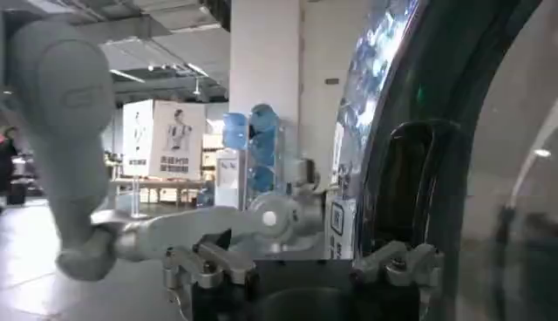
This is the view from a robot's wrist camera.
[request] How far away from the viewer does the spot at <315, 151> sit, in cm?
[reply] about 359.3 centimeters
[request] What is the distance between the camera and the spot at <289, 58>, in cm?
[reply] about 351.5 centimeters
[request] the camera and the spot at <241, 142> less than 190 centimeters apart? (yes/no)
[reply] no
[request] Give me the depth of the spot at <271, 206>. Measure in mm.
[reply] about 480 millimeters
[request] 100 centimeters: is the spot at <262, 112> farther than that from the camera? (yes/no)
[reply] yes
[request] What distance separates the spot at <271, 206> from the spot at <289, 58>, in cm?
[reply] about 333.6 centimeters
